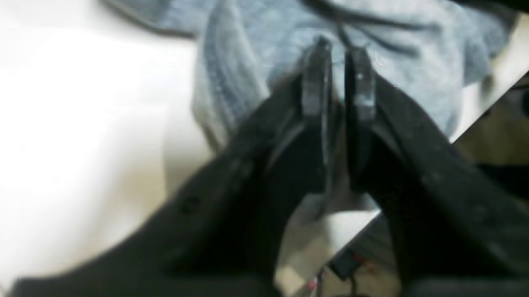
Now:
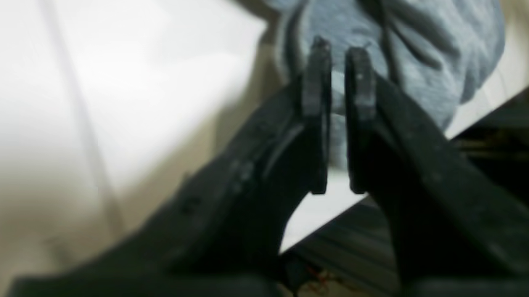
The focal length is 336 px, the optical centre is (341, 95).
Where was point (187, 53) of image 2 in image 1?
[67, 121]
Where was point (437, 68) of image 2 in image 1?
[416, 57]
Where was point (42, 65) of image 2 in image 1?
out of view
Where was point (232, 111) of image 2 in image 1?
[146, 178]
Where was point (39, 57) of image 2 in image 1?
out of view
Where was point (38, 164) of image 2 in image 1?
out of view
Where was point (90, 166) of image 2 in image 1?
out of view
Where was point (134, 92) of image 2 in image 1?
[5, 191]
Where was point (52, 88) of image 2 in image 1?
out of view
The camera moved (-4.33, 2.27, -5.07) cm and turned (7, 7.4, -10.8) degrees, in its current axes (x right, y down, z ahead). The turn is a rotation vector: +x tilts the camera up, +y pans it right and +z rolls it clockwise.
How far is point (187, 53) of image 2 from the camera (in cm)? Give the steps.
Match in image 1: (67, 121)
Lens distortion: small
Without the rotation = (67, 121) rotated by (-7, -7.4, 10.8) degrees = (-21, 105)
Shift in x = -21 - 187 = -208 px
Pixels from centre = -21 - 341 = -362 px
Depth = (focal length * move right - pixels from centre * move ahead) / shift = (336 * (-4.33) - (-362) * (-5.07)) / (-208) = (-1454.88 - 1835.34) / (-208) = -3290.22 / (-208) = 15.8 cm
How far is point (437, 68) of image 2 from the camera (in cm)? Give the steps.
Match in image 1: (416, 57)
Lens distortion: small
Without the rotation = (416, 57) rotated by (-7, -7.4, 10.8) degrees = (373, 109)
Shift in x = 373 - 437 = -64 px
Pixels from centre = 373 - 341 = 32 px
Depth = (focal length * move right - pixels from centre * move ahead) / shift = (336 * (-4.33) - 32 * (-5.07)) / (-64) = (-1454.88 - (-162.24)) / (-64) = -1292.64 / (-64) = 20.2 cm
